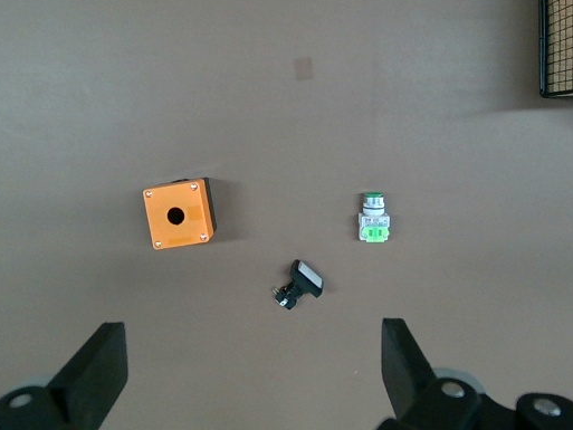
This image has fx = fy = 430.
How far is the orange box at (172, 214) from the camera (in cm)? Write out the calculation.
True size ≈ 7.9 cm
Edge pixels: (148, 219), (212, 208)
Size in the image = √((212 − 148)² + (219 − 208)²) = 65 px
Distance = focal length × true size / size in the image = 430 × 7.9 / 65 = 52.3 cm
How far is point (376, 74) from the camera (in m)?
0.58
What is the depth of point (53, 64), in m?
0.58
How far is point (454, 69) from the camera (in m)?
0.58
